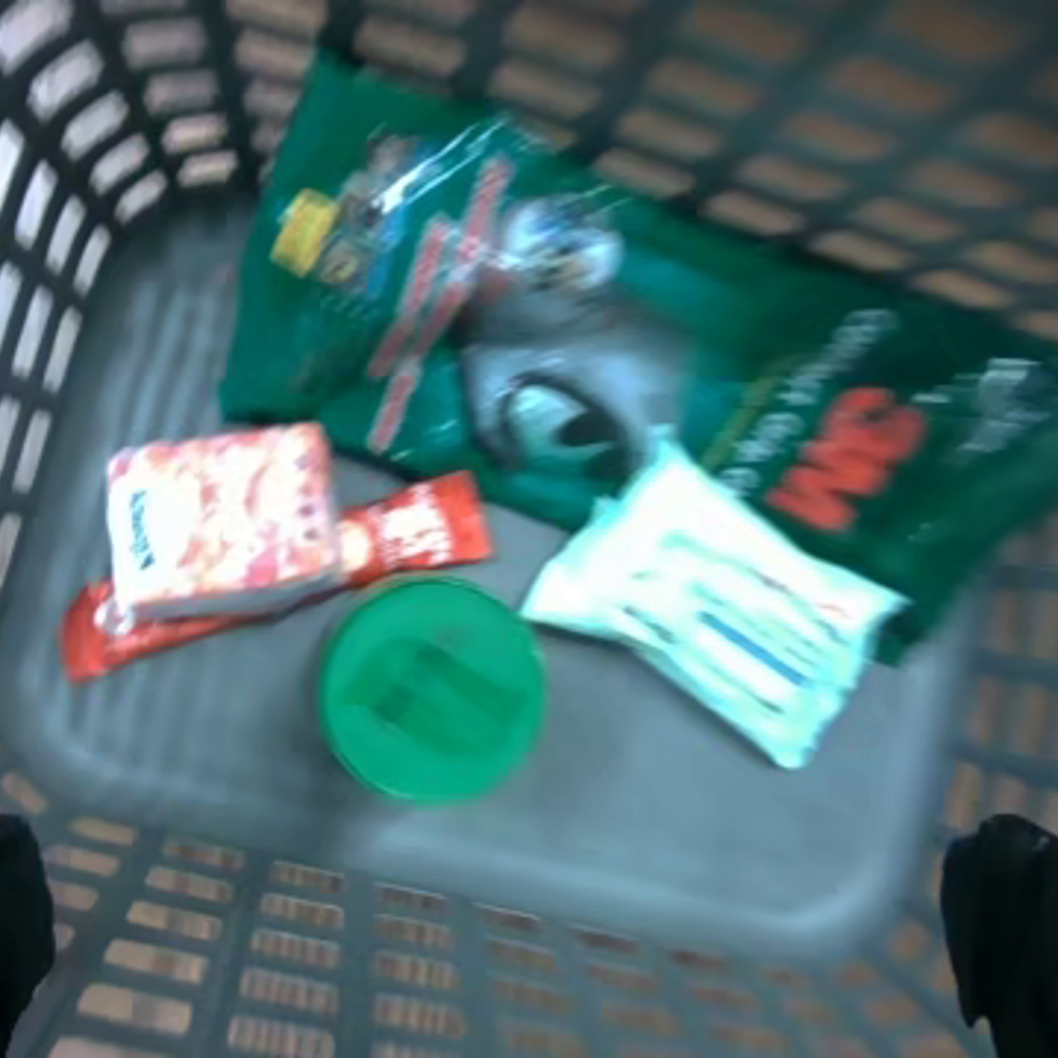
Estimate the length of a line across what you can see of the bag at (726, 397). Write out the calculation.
Real span ~ 28.2 cm
Edges: (256, 223), (1038, 513)
Span in pixels = sqrt((1038 - 256)**2 + (513 - 223)**2) = 834 px
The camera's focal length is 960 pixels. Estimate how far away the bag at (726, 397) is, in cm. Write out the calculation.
Distance from the camera = focal length * real span / span in pixels = 960 * 28.2 / 834 = 32.5 cm
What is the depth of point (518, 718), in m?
0.277
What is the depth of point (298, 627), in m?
0.348
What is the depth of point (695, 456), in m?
0.344
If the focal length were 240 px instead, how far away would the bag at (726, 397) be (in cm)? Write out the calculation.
Distance from the camera = focal length * real span / span in pixels = 240 * 28.2 / 834 = 8.1 cm
